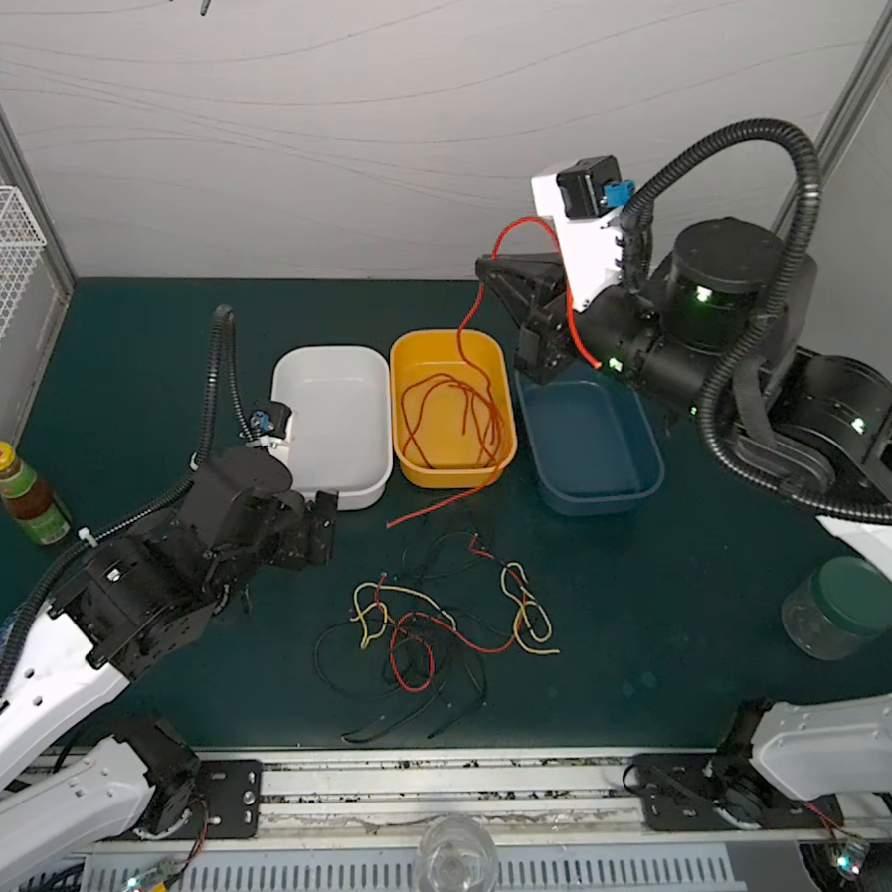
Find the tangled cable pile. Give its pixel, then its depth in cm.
(419, 634), 85.0 cm
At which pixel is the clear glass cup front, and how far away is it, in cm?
(455, 859), 64.8 cm
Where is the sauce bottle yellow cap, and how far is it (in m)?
(29, 502), 0.850 m
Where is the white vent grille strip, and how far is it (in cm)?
(183, 873), 70.4 cm
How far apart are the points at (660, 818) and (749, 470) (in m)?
0.54
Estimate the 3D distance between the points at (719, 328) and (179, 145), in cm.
87.3
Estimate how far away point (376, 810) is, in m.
0.74
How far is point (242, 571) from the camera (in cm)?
56.1
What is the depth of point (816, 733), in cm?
59.0
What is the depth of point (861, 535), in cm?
39.2
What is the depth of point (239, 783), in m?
0.75
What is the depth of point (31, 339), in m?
1.17
